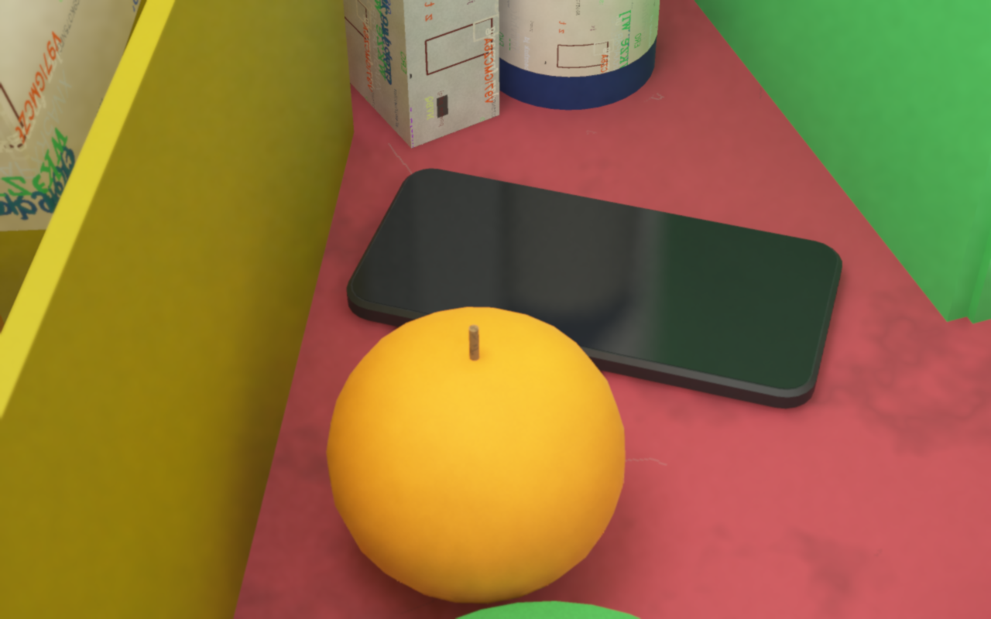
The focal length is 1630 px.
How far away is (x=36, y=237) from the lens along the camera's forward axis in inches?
21.36

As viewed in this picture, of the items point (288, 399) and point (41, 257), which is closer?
point (41, 257)

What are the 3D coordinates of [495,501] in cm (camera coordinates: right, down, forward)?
(0.0, 4.6, 39.2)

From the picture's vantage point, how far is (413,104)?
567 millimetres

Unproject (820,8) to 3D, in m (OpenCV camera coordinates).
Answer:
(0.109, -0.101, 0.547)

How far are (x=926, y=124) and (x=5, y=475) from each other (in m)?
0.328

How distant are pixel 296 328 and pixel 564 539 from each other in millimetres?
135

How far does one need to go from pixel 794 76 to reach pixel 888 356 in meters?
0.123

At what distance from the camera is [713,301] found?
511mm

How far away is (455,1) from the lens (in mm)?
549

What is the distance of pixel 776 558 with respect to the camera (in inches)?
17.67

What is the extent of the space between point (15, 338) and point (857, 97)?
341mm

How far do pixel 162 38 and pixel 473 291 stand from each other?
19.6 cm

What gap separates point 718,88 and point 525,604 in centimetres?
26.2

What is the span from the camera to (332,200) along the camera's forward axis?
551mm

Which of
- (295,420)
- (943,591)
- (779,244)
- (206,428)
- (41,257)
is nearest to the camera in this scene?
(41,257)

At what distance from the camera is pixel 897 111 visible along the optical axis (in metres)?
0.514

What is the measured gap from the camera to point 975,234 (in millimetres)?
491

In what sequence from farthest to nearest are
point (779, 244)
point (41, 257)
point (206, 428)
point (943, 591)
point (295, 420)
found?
point (779, 244)
point (295, 420)
point (943, 591)
point (206, 428)
point (41, 257)

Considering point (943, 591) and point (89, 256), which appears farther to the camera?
point (943, 591)

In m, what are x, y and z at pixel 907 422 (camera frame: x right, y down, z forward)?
(0.123, 0.034, 0.485)

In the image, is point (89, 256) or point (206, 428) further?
point (206, 428)

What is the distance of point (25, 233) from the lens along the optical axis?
1.786 feet
